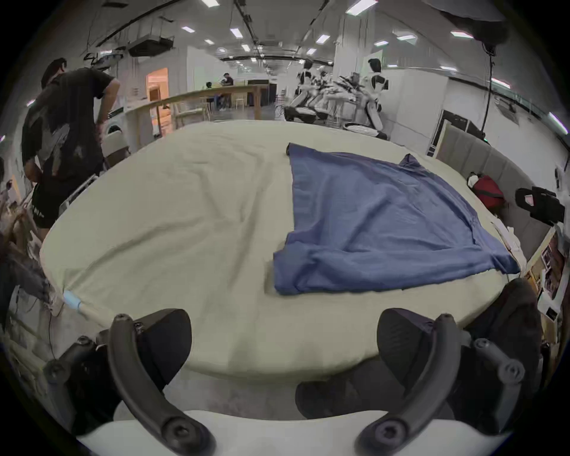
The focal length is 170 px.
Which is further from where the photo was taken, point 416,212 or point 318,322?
point 416,212

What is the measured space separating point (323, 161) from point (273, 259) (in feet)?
1.085

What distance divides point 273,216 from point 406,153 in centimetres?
99.1

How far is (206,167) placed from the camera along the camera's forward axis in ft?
1.152

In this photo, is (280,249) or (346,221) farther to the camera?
(346,221)

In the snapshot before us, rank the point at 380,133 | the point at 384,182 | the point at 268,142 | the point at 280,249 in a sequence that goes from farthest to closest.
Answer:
the point at 380,133, the point at 268,142, the point at 384,182, the point at 280,249

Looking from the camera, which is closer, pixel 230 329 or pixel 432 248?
pixel 230 329

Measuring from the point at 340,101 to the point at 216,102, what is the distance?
4.519 m

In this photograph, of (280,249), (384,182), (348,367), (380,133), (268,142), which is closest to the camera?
(348,367)

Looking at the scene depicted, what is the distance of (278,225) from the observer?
22.6 cm

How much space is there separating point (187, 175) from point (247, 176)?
14.4cm

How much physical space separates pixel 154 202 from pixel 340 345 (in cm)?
34.5

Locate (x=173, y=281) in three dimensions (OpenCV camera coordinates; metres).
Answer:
(-0.122, 0.058, 0.152)

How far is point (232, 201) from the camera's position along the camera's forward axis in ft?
0.845

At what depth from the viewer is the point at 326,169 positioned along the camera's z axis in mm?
367

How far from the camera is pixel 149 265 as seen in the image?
158mm

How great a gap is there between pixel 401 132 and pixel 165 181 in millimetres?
3648

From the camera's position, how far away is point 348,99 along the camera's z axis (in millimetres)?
2814

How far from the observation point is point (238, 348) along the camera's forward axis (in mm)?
118

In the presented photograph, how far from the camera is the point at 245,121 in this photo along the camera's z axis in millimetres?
872

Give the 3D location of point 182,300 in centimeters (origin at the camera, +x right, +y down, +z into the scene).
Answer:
(-10.4, 7.3, 14.1)

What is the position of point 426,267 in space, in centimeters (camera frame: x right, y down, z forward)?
(19.4, 5.3, 17.5)

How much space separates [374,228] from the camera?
0.759 feet
